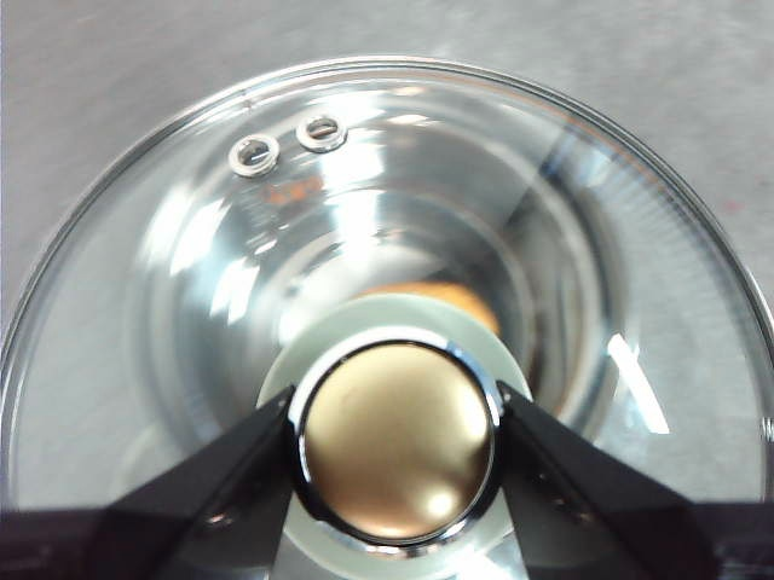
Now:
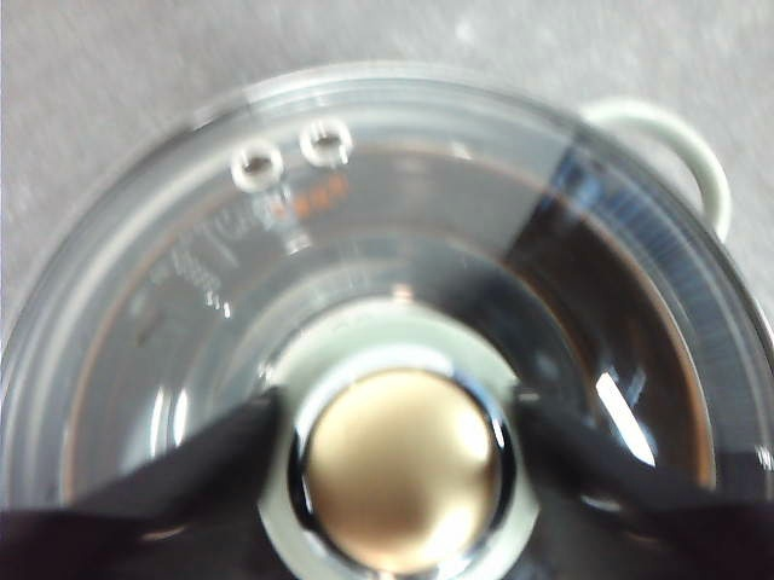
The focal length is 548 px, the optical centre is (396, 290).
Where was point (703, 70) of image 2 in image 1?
[622, 84]
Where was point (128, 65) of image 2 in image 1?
[190, 80]
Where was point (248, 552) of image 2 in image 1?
on the gripper
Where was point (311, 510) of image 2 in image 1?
on the gripper
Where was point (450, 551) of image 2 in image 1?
on the gripper
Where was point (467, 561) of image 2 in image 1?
on the gripper
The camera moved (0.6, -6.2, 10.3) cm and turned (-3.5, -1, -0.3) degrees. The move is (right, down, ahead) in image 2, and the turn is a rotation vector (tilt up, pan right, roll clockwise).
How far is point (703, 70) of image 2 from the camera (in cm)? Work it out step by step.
In image 1: (622, 84)
Lens distortion: small
Without the rotation = (622, 84) rotated by (3.5, 1, 0.3) degrees = (640, 44)
Shift in x = 640 - 703 = -63 px
Pixels from centre = 640 - 396 = 244 px
Depth = (focal length × move right - pixels from centre × move ahead) / shift = (548 × 0.6 - 244 × 10.3) / (-63) = (328.8 - 2513.2) / (-63) = -2184.4 / (-63) = 34.7 cm
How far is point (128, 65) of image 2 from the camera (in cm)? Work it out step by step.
In image 1: (190, 80)
Lens distortion: small
Without the rotation = (190, 80) rotated by (3.5, 1, 0.3) degrees = (197, 41)
Shift in x = 197 - 128 = 69 px
Pixels from centre = 197 - 396 = -199 px
Depth = (focal length × move right - pixels from centre × move ahead) / shift = (548 × 0.6 - (-199) × 10.3) / 69 = (328.8 - (-2049.7)) / 69 = 2378.5 / 69 = 34.5 cm
